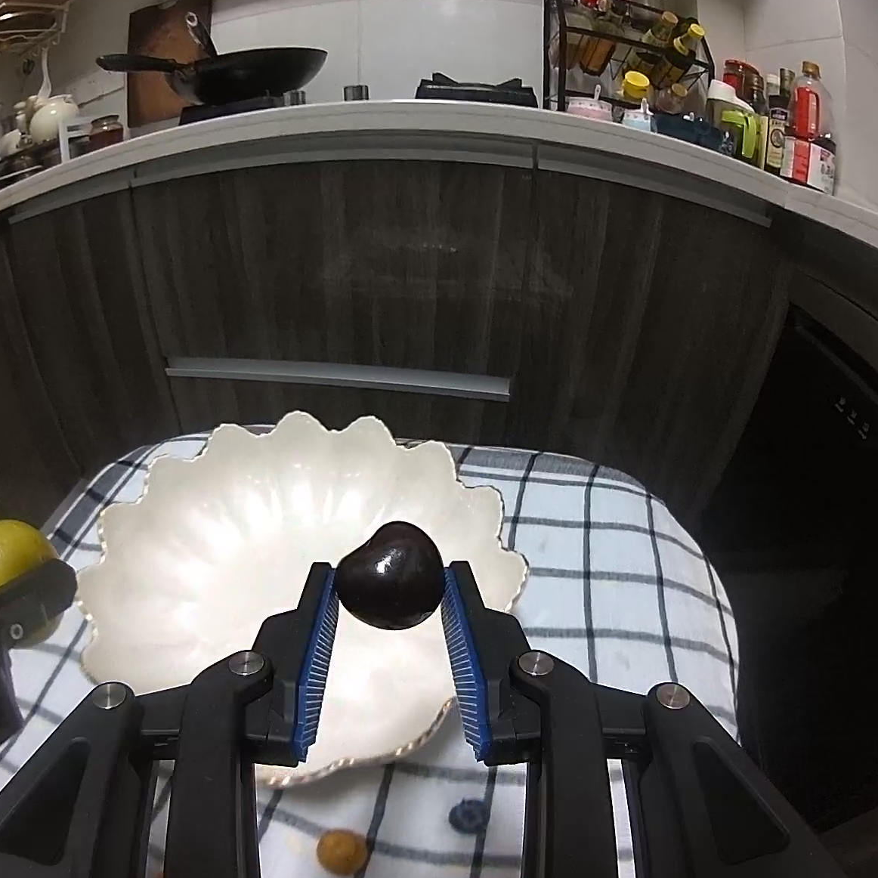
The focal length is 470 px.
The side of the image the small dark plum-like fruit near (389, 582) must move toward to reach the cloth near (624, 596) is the right.
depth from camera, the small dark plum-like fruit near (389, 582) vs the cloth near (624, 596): closer
